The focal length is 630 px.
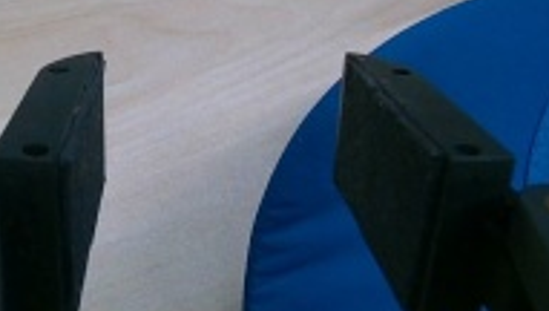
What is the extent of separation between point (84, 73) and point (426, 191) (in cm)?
5.6

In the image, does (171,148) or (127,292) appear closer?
(127,292)

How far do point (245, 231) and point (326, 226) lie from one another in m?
0.04

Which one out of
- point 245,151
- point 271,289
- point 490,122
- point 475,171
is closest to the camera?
point 475,171

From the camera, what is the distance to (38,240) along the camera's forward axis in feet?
0.25

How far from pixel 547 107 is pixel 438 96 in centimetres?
7.2

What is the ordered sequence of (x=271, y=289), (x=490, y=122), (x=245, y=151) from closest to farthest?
(x=271, y=289)
(x=490, y=122)
(x=245, y=151)

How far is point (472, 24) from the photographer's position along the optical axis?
0.470ft

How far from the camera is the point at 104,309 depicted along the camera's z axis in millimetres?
146

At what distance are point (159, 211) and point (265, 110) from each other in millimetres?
43

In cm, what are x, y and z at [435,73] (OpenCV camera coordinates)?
(3.4, -1.8, 14.1)

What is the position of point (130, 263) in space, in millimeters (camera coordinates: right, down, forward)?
(-36, 27, 152)

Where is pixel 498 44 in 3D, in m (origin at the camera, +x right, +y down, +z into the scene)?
(0.050, -0.025, 0.147)

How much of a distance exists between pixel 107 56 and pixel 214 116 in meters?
0.04

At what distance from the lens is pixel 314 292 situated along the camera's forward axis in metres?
0.13

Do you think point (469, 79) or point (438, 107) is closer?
point (438, 107)

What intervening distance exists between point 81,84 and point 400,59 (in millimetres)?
64

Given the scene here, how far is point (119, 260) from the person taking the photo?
152mm

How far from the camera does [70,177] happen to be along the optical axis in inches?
3.07

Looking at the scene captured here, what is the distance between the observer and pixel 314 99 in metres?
0.18

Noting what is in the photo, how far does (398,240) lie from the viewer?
0.09m

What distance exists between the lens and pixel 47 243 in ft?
0.26

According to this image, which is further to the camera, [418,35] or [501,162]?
[418,35]
